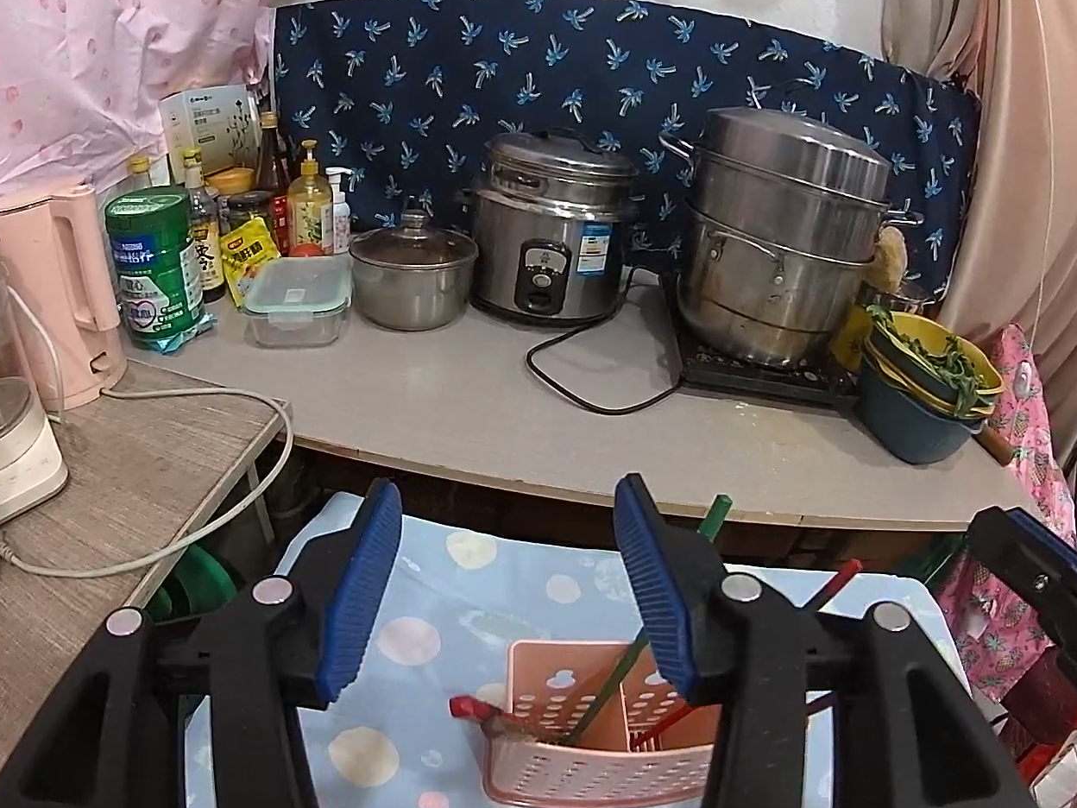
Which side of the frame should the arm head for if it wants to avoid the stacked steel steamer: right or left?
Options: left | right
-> left
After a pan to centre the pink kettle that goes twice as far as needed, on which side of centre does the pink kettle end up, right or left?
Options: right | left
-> right
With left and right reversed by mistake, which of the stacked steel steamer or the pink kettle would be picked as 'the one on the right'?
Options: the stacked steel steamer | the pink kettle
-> the pink kettle
